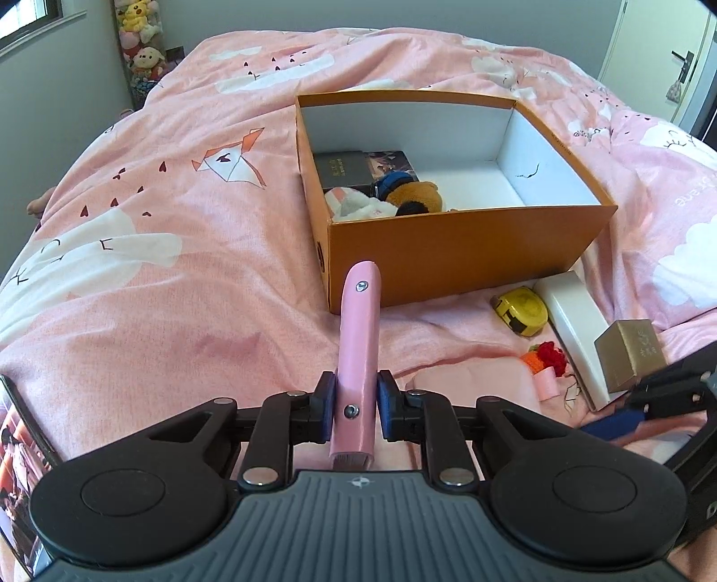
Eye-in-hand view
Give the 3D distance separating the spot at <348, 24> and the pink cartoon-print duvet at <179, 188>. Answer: 188.4 centimeters
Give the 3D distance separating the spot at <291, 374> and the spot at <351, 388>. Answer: 10.8 centimeters
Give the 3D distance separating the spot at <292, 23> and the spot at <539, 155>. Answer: 188.2 centimeters
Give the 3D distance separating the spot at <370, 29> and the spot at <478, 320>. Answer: 102.2 centimeters
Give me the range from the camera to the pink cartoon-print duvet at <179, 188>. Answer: 33.5 centimeters
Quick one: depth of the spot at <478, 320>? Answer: 30.4 centimeters
